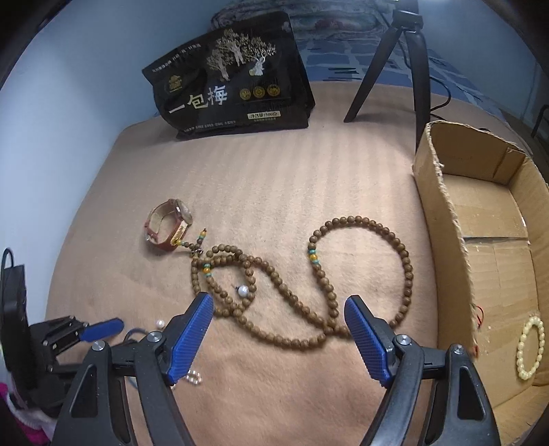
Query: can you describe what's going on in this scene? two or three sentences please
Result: a long string of brown beads lies looped on a tan surface, with a watch-like item and some small pearly pieces near it. a black bag with a tree design stands at the back, and an open cardboard box on the right holds a pale beaded bracelet. black gripper fingers with blue pads reach in from the bottom.
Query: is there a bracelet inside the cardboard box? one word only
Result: yes
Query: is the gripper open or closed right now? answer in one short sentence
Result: the gripper is open.
Query: What's the distance to the black pouch at pixel [233, 82] from the camera position in centimeters? Tell me briefly.
Result: Maybe 22 cm.
